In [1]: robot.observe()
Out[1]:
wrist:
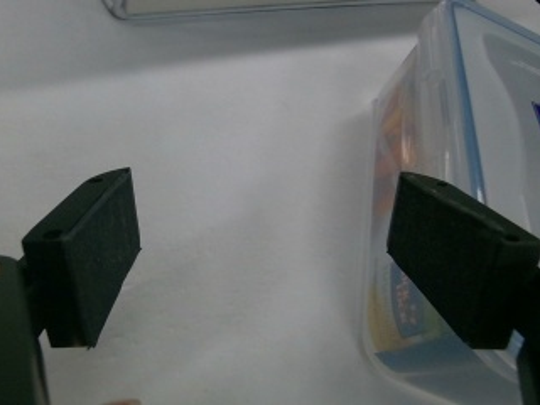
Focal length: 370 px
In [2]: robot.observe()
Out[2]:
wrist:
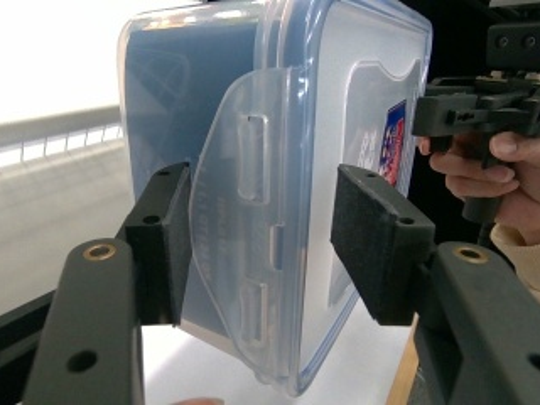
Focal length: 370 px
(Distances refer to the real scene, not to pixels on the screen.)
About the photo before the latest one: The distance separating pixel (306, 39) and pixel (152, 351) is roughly 21.9 cm.
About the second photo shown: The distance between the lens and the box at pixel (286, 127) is 10.3 cm.
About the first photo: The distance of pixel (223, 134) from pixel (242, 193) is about 3.5 cm.
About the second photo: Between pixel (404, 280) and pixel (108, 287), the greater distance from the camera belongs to pixel (404, 280).
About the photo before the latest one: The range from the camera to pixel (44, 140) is 14.8 cm.
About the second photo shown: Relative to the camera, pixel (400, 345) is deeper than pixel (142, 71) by 35.8 cm.
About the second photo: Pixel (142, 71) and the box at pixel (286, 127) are 6.7 cm apart.
